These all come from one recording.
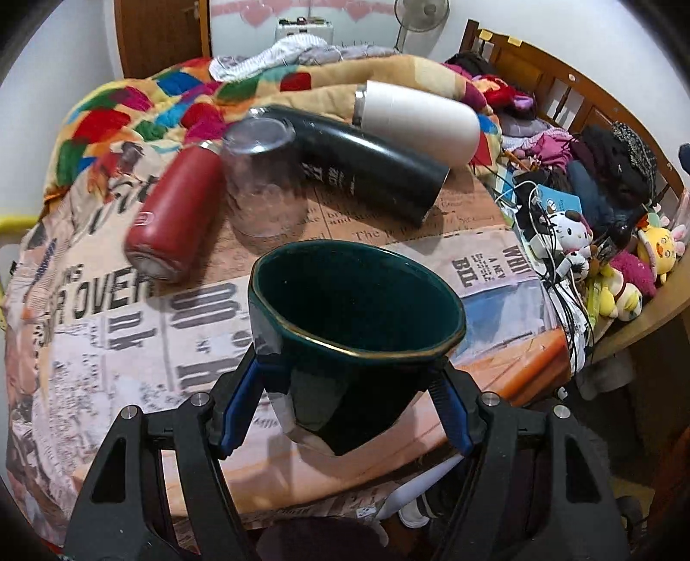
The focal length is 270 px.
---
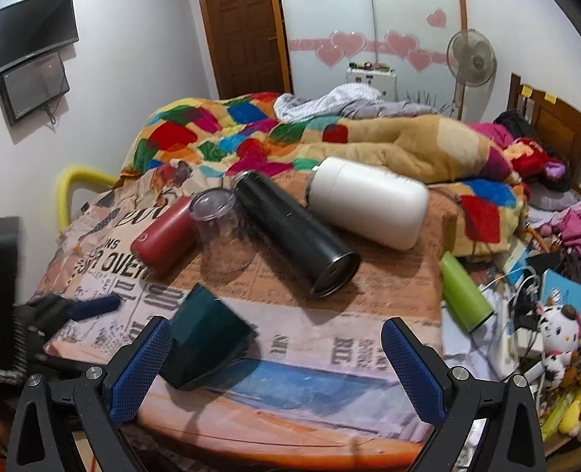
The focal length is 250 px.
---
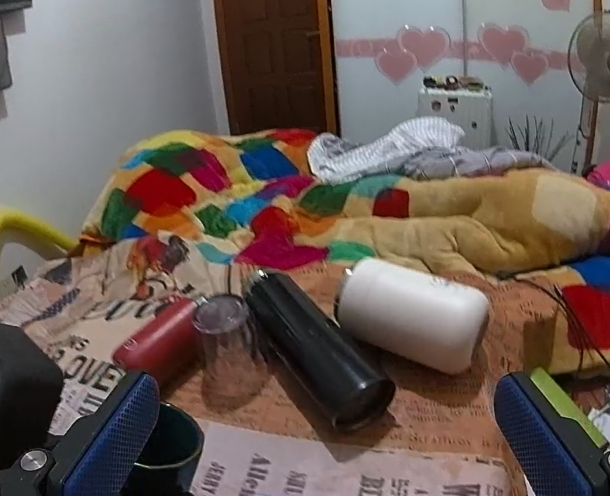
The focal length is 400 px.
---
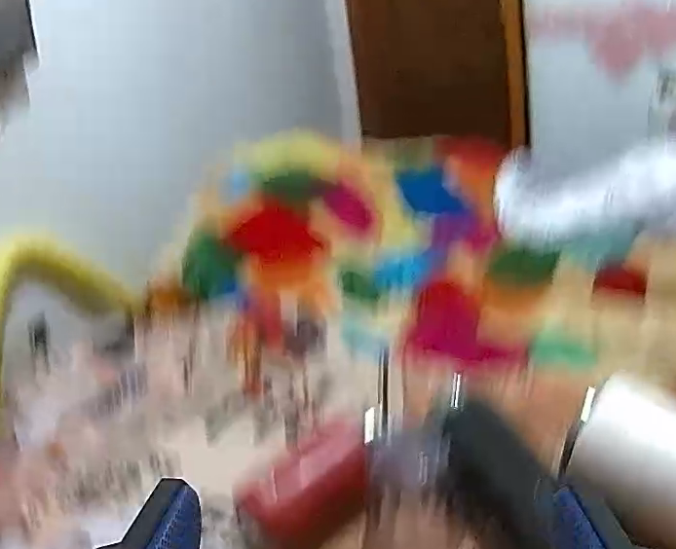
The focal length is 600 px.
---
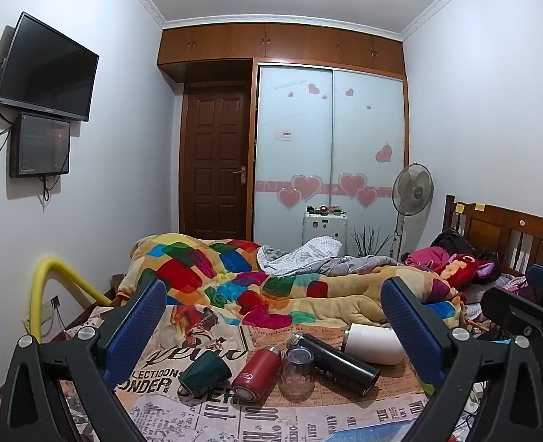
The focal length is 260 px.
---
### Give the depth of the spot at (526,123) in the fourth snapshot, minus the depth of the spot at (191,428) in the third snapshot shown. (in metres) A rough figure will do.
1.84

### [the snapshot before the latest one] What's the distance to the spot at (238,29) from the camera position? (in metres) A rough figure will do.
2.16

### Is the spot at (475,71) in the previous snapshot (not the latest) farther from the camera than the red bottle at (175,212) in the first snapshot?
Yes.

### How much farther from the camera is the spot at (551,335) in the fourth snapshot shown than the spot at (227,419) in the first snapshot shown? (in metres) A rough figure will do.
0.66

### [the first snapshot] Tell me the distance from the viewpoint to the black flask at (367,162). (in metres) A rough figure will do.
0.19

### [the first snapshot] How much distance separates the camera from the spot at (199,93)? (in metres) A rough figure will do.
0.49

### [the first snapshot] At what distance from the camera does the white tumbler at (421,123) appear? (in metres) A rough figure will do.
0.22

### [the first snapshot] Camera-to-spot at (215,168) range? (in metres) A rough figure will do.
0.18

